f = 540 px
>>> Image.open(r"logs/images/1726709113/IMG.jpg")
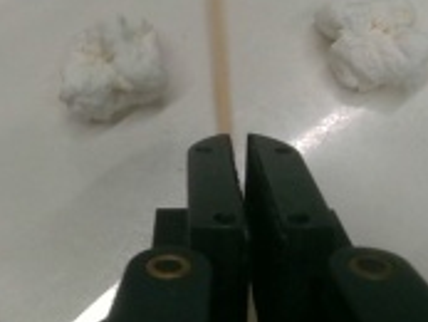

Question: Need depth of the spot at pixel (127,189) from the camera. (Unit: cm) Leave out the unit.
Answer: 11.6

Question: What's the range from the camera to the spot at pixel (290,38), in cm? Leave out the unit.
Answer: 13.1

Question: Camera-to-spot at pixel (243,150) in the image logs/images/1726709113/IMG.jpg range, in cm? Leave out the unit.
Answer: 11.9

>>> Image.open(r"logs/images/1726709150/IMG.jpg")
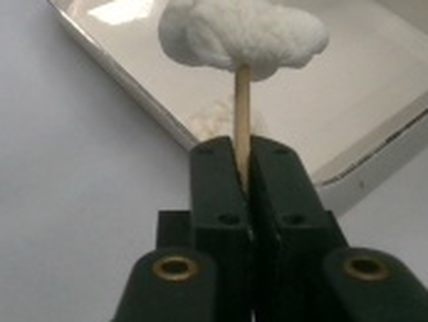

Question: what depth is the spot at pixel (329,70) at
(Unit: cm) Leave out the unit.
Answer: 22.6

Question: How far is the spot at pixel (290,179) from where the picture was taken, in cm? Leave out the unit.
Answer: 8.7

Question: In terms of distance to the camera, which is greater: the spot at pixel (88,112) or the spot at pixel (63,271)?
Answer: spot at pixel (88,112)

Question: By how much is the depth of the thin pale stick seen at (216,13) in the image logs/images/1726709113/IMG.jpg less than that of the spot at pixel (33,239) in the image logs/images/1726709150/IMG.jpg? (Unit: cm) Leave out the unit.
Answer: 2.6

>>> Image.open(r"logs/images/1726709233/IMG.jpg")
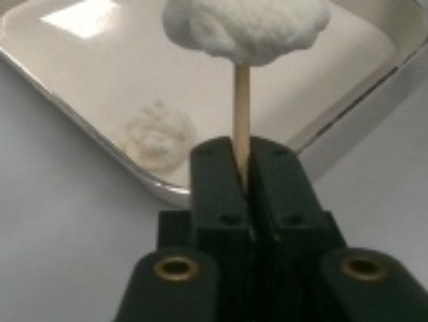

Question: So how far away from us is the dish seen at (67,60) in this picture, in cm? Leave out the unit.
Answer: 21.1

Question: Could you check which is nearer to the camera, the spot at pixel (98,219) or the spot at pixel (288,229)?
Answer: spot at pixel (288,229)

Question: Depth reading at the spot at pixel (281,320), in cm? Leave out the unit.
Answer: 7.6

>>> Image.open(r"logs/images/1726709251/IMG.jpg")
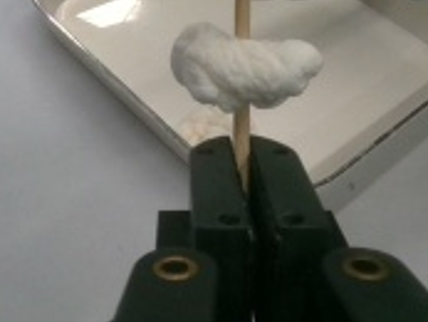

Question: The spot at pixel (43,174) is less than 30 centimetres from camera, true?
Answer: yes

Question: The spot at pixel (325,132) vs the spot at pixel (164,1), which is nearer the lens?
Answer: spot at pixel (325,132)

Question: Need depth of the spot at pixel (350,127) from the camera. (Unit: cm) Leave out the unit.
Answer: 21.0

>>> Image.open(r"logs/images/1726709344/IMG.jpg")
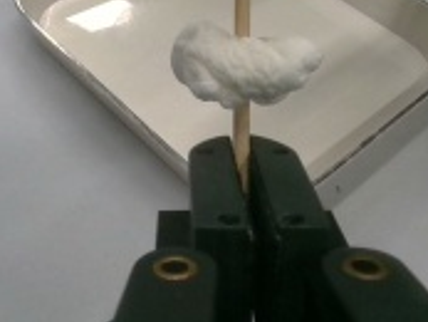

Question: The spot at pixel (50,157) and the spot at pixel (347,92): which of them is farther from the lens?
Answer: spot at pixel (347,92)

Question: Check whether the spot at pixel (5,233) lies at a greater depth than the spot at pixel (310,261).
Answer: yes

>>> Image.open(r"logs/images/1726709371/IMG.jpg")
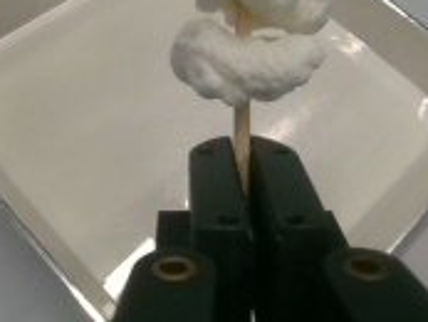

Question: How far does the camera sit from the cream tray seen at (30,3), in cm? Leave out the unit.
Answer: 18.7

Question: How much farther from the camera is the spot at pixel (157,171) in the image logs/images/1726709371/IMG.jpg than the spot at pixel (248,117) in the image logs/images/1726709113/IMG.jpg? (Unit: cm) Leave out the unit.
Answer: 4.8

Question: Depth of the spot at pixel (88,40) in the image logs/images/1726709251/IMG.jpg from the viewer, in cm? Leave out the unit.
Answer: 21.8

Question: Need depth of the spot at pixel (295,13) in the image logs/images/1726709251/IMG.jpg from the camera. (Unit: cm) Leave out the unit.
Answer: 25.1

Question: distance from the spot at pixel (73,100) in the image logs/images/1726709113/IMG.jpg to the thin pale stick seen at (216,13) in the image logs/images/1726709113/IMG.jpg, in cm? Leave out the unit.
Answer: 4.3

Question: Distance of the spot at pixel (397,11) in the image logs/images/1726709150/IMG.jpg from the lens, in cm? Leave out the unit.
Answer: 25.8

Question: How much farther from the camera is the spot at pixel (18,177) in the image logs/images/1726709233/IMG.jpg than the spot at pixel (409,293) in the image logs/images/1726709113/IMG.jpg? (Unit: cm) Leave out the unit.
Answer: 11.1

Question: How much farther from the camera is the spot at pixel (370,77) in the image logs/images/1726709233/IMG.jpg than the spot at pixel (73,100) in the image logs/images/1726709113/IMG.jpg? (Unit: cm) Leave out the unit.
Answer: 10.8

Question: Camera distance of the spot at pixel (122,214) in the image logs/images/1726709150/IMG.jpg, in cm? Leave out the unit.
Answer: 17.0

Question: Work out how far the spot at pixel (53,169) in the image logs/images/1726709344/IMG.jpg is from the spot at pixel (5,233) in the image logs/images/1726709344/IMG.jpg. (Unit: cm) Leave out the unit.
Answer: 2.8

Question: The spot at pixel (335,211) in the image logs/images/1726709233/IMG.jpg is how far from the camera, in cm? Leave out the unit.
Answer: 18.1

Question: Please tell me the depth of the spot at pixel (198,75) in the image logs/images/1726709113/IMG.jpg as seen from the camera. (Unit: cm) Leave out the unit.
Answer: 12.7

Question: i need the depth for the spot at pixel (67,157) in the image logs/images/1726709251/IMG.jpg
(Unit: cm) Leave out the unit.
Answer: 18.1

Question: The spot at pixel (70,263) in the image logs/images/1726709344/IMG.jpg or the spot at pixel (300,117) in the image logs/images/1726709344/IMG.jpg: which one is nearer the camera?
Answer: spot at pixel (70,263) in the image logs/images/1726709344/IMG.jpg

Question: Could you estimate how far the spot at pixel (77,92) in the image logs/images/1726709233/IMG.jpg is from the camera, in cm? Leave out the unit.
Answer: 20.0

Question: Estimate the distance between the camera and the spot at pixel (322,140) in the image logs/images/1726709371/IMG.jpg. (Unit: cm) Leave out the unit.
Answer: 18.7

